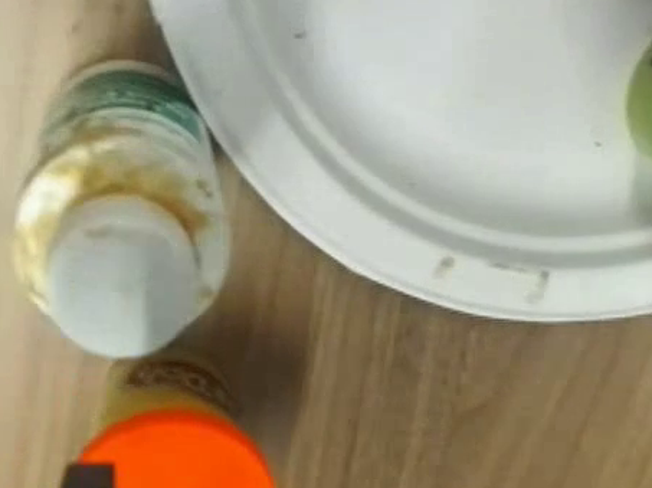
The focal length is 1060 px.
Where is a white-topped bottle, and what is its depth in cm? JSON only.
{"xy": [118, 222], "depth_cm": 17.7}
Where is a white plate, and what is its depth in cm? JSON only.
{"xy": [412, 20], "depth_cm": 25.6}
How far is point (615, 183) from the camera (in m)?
0.28
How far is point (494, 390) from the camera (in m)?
0.31
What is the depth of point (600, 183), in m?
0.28
